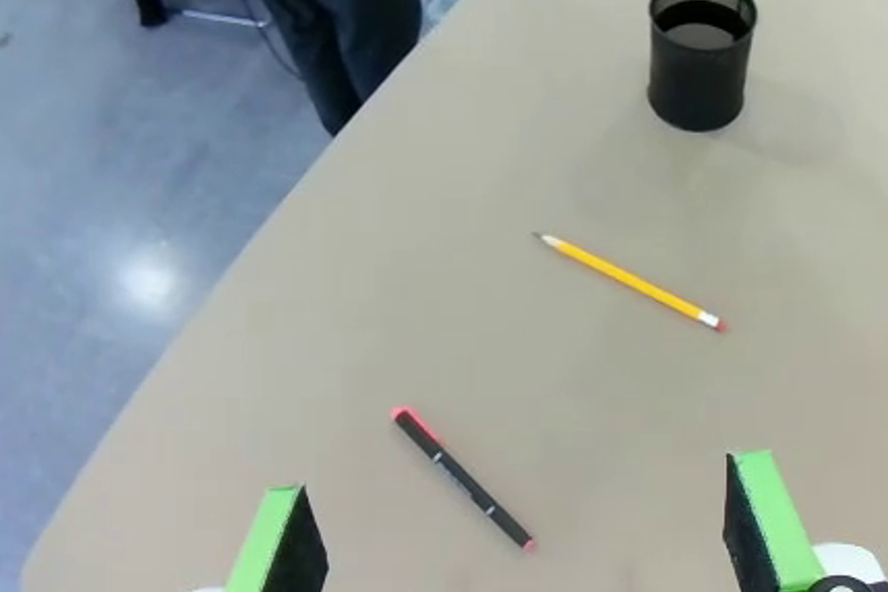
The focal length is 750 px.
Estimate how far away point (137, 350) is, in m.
1.680
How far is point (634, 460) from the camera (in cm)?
49.3
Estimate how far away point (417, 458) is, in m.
0.514
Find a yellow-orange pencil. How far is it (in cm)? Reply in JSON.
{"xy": [630, 282], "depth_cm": 54.6}
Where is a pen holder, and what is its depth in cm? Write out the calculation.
Pixel: (698, 50)
Edges: (651, 51), (749, 54)
Apparent span = √((749 - 651)² + (54 - 51)²) = 98 px
Actual span ≈ 7.4 cm
Depth = focal length × actual span / apparent span = 750 × 7.4 / 98 = 56.6 cm
